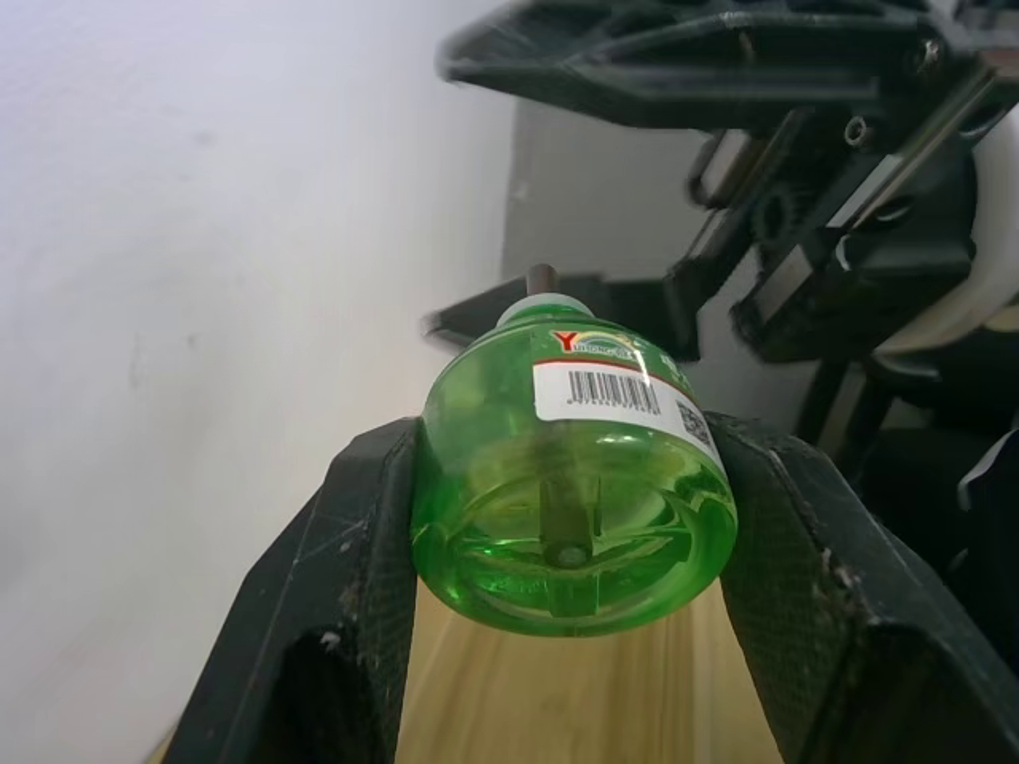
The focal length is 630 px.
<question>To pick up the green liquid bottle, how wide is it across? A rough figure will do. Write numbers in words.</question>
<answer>Four centimetres.</answer>
